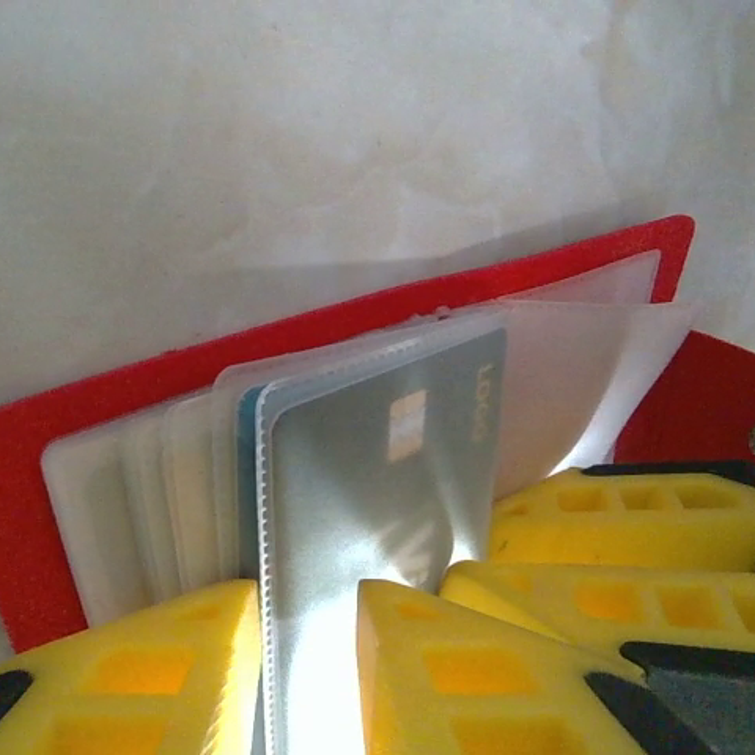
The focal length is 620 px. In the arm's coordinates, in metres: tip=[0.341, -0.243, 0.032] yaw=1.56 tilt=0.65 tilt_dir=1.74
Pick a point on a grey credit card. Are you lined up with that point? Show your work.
Grey credit card: at (373, 456)
Spot straight below the gripper: (304, 605)
Gap right in the picture ~ 0.013 m
Gap up in the picture ~ 0.021 m
Picture right, in the arm's axes = (cos(yaw), sin(yaw)) = (cos(1.56), sin(1.56)) = (0.011, 1.000)
Picture up, in the arm's axes = (-sin(yaw), cos(yaw)) = (-1.000, 0.011)
Move = gap right * picture right + gap up * picture up = 0.013 * (0.011, 1.000) + 0.021 * (-1.000, 0.011) = (-0.021, 0.013) m
Goal = tip + move = (0.341, -0.243) + (-0.021, 0.013) = (0.320, -0.230) m
Distance to move = sqrt((-0.021)**2 + 0.013**2) = 0.025 m
Lined up (within 0.02 m)? 0.025 >= 0.02, so no
